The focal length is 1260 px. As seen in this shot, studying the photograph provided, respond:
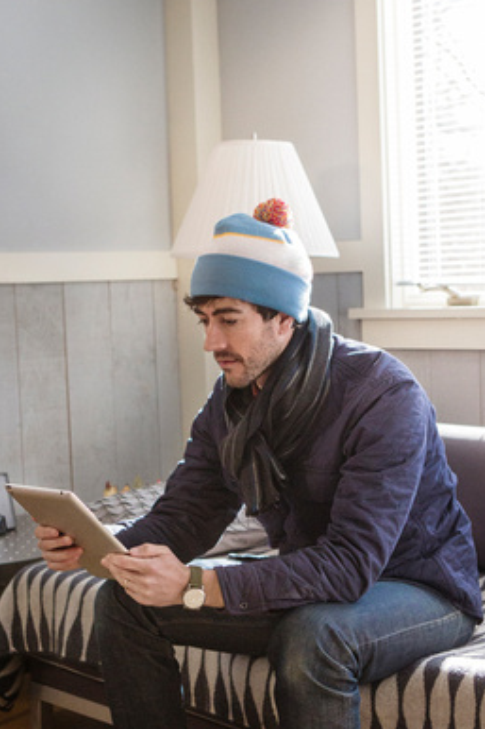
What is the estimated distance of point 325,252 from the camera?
3.45 metres

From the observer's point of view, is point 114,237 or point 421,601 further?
point 114,237

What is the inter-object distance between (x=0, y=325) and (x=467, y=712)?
2.18 m

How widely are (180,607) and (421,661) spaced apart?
44 centimetres

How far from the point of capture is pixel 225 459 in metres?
2.32

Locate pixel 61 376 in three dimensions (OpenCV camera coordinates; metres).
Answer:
(-0.57, 0.04, 3.98)

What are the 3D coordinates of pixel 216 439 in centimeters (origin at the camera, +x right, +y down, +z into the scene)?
(-5, 14, 243)

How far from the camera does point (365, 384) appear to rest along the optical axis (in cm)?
226

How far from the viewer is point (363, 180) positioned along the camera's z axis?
382 centimetres

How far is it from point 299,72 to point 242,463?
203 centimetres

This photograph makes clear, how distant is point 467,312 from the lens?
11.5 feet

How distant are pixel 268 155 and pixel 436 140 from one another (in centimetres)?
56

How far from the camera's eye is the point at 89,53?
4067mm

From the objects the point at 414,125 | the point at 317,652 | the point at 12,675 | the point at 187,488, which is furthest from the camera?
the point at 414,125

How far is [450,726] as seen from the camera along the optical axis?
82.9 inches

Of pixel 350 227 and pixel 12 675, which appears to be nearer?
pixel 12 675

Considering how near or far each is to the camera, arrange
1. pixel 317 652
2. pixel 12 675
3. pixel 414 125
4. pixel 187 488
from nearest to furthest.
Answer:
pixel 317 652 < pixel 187 488 < pixel 12 675 < pixel 414 125

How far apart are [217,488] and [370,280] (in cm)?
151

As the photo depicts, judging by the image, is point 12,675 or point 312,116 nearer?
point 12,675

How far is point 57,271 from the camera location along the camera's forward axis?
396 cm

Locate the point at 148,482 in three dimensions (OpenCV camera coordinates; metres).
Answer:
(-0.32, 0.40, 4.22)

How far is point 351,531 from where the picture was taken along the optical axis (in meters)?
2.11

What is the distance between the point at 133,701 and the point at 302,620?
0.42 m
